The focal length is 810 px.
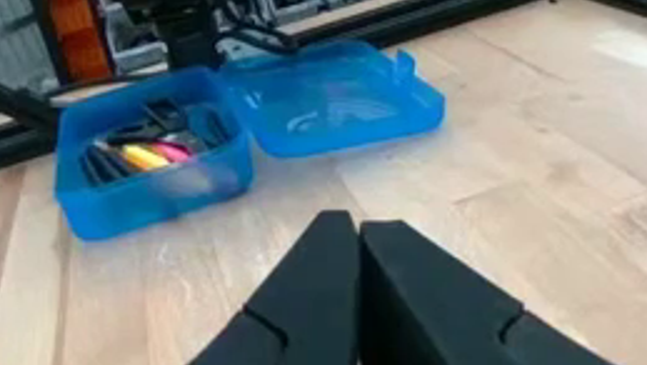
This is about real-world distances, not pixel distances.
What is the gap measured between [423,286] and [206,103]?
0.622m

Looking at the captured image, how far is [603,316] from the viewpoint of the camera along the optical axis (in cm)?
37.0

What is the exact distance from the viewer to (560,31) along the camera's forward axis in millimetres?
695

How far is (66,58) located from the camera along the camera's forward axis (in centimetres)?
259.3

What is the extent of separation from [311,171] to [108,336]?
0.617ft

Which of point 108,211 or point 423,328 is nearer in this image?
point 423,328

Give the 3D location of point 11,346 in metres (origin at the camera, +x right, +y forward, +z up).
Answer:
(-0.176, 0.455, -0.091)

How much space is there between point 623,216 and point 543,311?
0.087 metres

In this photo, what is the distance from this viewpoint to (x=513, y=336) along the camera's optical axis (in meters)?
0.073

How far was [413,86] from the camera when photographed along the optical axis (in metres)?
0.601

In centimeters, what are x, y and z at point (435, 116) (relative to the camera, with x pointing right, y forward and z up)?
(7.7, 56.7, 4.7)

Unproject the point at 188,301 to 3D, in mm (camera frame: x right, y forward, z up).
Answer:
(-76, 456, -65)

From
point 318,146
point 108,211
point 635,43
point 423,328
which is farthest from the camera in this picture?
point 635,43

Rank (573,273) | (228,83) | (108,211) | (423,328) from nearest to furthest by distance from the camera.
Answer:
(423,328) < (573,273) < (108,211) < (228,83)

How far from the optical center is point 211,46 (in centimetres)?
73.1

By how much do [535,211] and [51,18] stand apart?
7.675 ft

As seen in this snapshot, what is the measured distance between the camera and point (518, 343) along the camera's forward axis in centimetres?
7.1

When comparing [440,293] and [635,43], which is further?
[635,43]

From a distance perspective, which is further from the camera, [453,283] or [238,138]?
[238,138]

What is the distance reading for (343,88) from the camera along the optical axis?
68.5cm

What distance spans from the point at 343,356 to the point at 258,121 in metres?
0.575

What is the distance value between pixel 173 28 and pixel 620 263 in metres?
0.458

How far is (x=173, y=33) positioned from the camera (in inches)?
28.38
